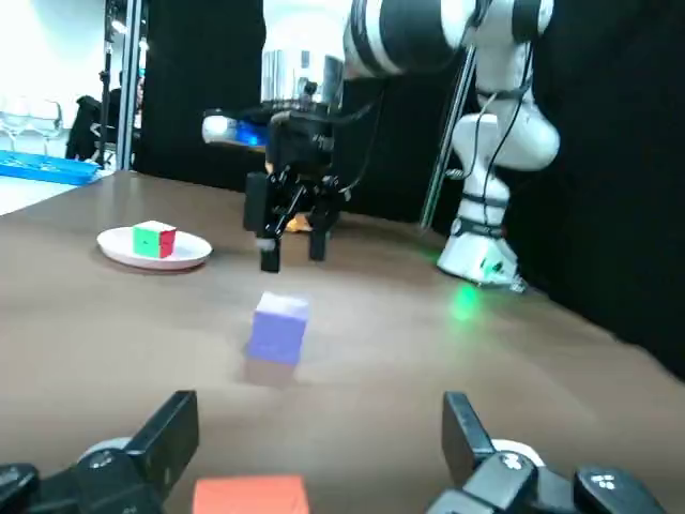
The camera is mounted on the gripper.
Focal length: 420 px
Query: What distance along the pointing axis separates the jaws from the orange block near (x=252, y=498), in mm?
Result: 63 mm.
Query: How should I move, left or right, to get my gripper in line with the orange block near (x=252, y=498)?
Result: Left.
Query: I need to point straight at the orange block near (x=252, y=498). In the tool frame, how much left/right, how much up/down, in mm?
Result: 45 mm left and 90 mm down.
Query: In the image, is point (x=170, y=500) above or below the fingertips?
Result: Below.
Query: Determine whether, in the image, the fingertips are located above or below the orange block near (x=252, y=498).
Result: Above.
